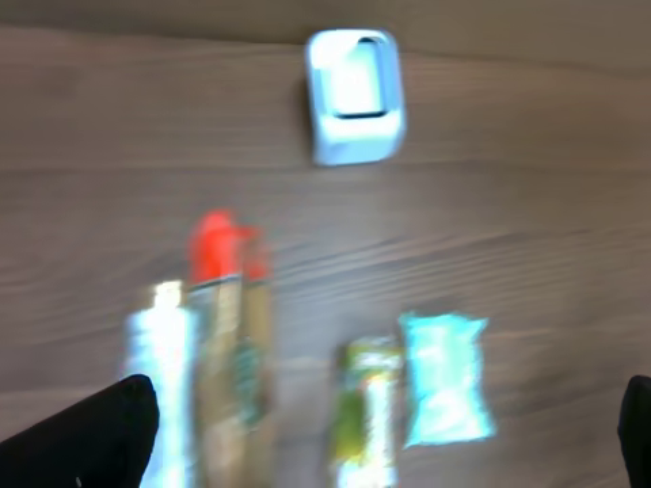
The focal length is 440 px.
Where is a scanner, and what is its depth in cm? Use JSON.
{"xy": [353, 79], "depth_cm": 46.1}
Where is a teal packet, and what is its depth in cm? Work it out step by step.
Location: (446, 380)
Opposite edges: (443, 312), (450, 442)
Span in the image = √((450 − 443)² + (442 − 312)²) = 130 px
Actual span ≈ 13.0 cm
Depth = focal length × actual span ÷ span in the image = 440 × 13.0 ÷ 130 = 44.0 cm
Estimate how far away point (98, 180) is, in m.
0.442
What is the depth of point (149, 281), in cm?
42.9
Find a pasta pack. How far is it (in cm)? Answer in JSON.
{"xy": [228, 339], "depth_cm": 37.9}
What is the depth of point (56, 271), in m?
0.411
